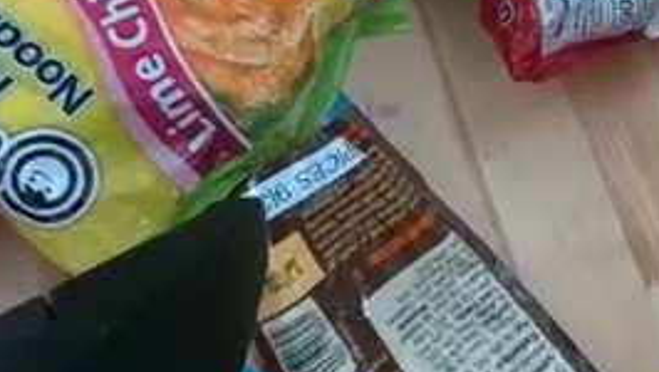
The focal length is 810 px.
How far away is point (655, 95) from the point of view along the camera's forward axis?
0.292 meters

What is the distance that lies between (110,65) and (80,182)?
0.028 meters

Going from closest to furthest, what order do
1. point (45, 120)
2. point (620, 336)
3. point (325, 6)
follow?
point (45, 120) → point (325, 6) → point (620, 336)

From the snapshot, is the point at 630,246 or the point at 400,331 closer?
the point at 400,331

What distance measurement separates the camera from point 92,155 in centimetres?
19.9

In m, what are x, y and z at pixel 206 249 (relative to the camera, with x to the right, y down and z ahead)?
(-0.013, 0.007, 0.092)

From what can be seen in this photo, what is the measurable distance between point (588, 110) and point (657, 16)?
0.042 m

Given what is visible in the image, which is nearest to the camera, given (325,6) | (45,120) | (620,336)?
(45,120)

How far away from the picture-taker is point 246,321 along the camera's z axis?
106mm

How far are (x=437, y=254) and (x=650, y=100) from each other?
116 millimetres

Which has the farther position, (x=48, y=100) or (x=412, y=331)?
(x=412, y=331)

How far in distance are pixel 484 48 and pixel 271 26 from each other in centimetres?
10.0

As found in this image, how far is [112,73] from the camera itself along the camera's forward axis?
201 mm

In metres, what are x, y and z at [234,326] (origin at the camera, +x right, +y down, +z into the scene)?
(-0.011, 0.016, 0.101)

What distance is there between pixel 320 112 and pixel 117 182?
2.27 inches

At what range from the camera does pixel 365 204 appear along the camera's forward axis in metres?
0.231

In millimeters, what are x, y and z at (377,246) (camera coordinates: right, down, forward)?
(14, 17, 230)

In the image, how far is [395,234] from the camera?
0.764ft

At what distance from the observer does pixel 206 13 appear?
0.682 ft

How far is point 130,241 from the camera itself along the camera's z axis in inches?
8.02

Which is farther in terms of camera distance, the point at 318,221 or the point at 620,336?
the point at 620,336

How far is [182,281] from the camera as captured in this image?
8.6cm

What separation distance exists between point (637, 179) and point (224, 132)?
0.152m
